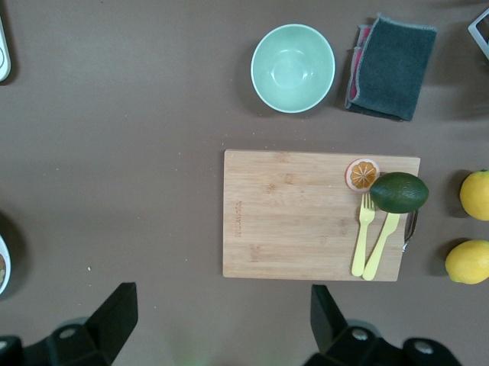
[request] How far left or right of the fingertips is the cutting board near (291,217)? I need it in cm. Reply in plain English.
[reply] The lateral shift required before the jaws line up with the cutting board near (291,217) is 9.3 cm to the right.
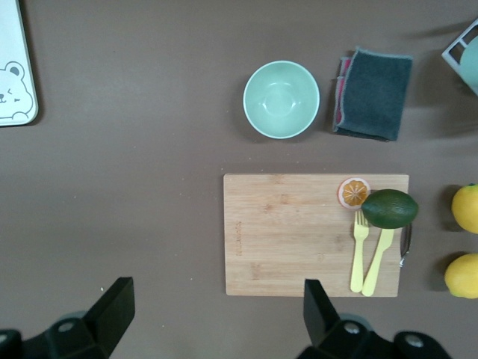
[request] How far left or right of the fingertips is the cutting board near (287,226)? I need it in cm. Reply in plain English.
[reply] The lateral shift required before the jaws line up with the cutting board near (287,226) is 10.1 cm to the right.
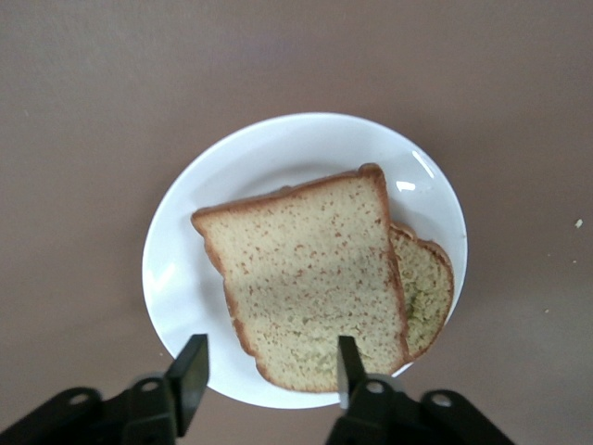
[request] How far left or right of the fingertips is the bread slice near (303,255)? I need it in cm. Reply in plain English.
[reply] The lateral shift required before the jaws line up with the bread slice near (303,255) is 1.4 cm to the right.
